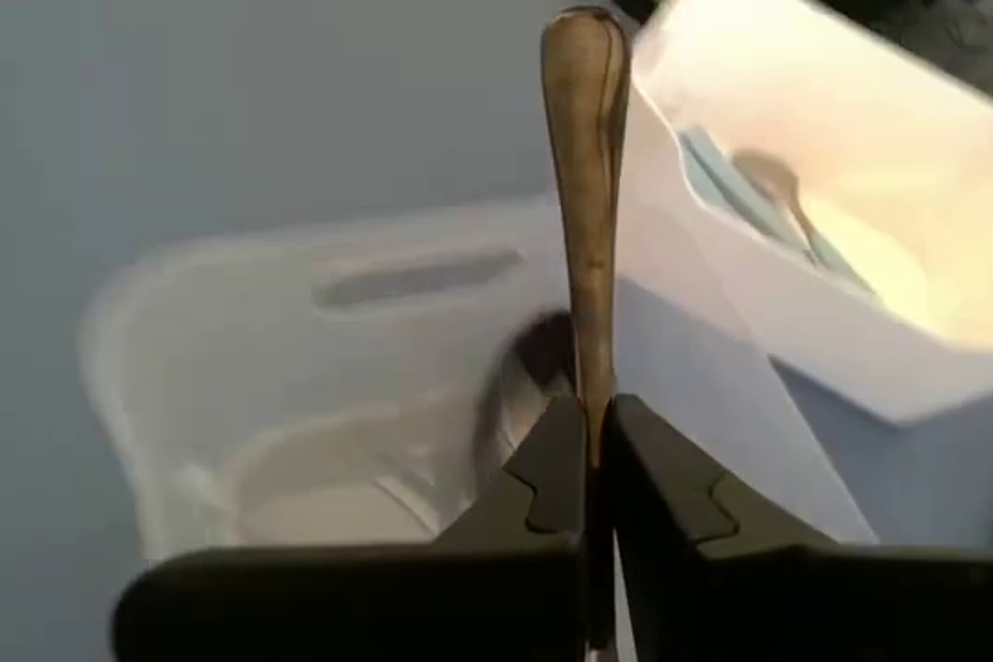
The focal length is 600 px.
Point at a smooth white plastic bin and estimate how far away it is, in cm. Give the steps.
Pixel: (936, 177)
Endpoints: (789, 363), (945, 75)
Size in the image = √((945 - 789)² + (363 - 75)²) = 328 px
Actual size ≈ 14.4 cm
Depth = focal length × actual size / size in the image = 600 × 14.4 / 328 = 26.3 cm
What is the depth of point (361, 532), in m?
0.177
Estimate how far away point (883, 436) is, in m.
0.246
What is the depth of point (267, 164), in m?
0.247
